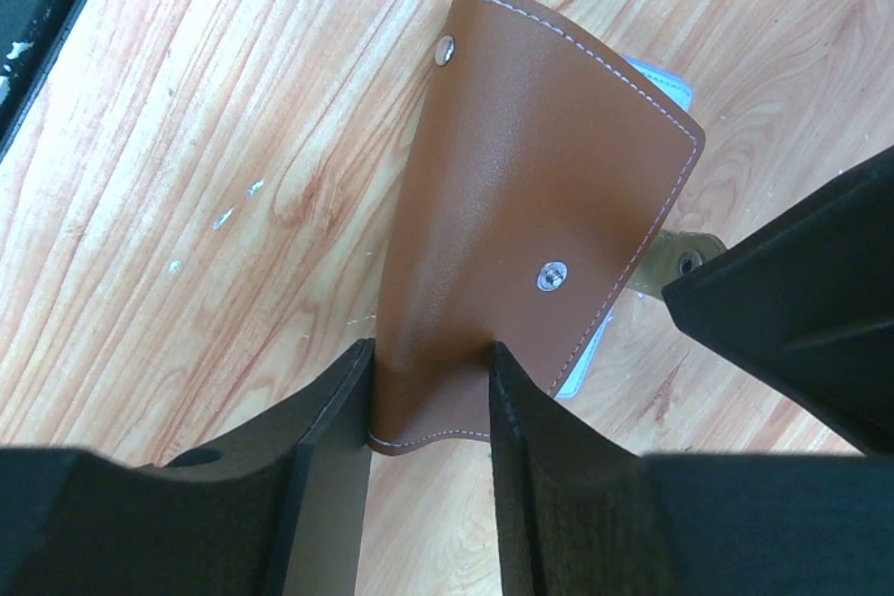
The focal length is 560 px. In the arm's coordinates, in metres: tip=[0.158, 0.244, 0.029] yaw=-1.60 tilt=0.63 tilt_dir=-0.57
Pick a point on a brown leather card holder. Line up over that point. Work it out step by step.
Brown leather card holder: pixel (555, 146)
Going straight down, the gripper lands at: (430, 353)
Gap right in the picture ≈ 0.027 m
Gap up in the picture ≈ 0.054 m
Picture right, in the arm's axes = (cos(yaw), sin(yaw)) = (cos(-1.60), sin(-1.60)) = (-0.029, -1.000)
Picture up, in the arm's axes = (-sin(yaw), cos(yaw)) = (1.000, -0.029)
Move = gap right * picture right + gap up * picture up = 0.027 * (-0.029, -1.000) + 0.054 * (1.000, -0.029) = (0.053, -0.029) m
Target = tip + move = (0.158, 0.244) + (0.053, -0.029) = (0.211, 0.215) m
Distance to move = sqrt(0.053^2 + (-0.029)^2) = 0.060 m
Lined up to begin with (within 0.02 m)? 0.060 >= 0.02, so no
